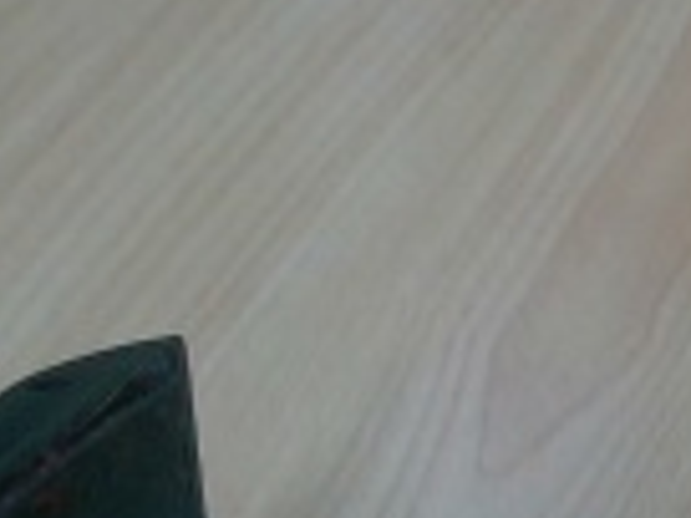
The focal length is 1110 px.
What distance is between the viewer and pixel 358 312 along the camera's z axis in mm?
189

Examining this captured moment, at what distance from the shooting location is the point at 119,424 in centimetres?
8.3

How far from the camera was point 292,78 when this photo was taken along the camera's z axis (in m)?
0.237

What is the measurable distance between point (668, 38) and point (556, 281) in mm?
68

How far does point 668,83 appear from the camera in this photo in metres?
0.209

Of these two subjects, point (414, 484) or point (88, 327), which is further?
point (88, 327)

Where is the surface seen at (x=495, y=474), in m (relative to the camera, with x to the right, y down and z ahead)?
(0.022, 0.031, 0.160)

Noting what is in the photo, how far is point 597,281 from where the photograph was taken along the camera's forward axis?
0.589ft

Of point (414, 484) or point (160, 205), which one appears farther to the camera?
point (160, 205)

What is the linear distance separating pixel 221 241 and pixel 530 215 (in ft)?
0.182

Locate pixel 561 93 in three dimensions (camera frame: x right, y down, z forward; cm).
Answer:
(4.2, -3.2, 21.4)

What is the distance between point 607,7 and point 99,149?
10.6 centimetres

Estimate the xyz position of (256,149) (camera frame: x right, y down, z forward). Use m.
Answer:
(-0.015, -0.021, 0.225)

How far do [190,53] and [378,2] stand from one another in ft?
0.134

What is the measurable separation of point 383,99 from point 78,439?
0.155 metres

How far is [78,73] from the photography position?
0.256 meters

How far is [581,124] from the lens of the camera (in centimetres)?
20.7

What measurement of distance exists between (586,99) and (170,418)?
143mm

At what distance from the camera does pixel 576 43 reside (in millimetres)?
223

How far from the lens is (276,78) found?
0.239 m
